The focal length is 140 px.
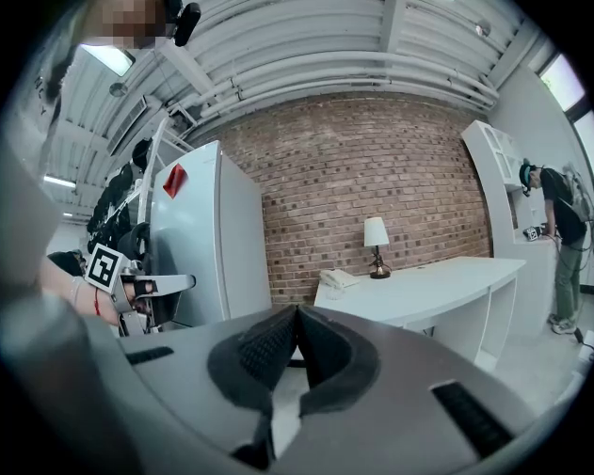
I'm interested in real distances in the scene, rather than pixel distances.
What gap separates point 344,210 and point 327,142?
607mm

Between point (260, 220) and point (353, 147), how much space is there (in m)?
0.95

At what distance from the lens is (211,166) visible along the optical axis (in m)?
0.52

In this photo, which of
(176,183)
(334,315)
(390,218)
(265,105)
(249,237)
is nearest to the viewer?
(334,315)

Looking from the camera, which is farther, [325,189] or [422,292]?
[325,189]

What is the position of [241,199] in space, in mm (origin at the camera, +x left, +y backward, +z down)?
(307, -745, -209)

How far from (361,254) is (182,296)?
108.2cm

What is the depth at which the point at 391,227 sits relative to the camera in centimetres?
92.9

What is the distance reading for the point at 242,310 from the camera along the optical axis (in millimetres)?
610

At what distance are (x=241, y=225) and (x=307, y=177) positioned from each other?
0.65 m

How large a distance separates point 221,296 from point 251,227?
46.5 centimetres

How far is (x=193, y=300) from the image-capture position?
0.49 metres

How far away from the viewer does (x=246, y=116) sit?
123.3 cm

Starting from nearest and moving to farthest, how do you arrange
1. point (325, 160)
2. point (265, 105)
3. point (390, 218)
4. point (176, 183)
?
point (176, 183), point (390, 218), point (325, 160), point (265, 105)

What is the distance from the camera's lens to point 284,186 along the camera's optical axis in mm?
1094

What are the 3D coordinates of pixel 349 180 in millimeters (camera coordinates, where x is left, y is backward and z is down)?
(-401, -1003, -438)

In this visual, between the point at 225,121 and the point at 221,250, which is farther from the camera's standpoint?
the point at 225,121

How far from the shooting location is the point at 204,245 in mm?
497

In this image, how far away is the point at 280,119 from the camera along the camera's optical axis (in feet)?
3.76

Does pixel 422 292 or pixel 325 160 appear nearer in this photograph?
pixel 422 292

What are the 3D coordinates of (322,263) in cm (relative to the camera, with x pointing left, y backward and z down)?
(-18.4, -101.0, 19.1)

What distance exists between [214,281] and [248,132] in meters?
1.44

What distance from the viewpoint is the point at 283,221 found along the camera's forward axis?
3.545 feet
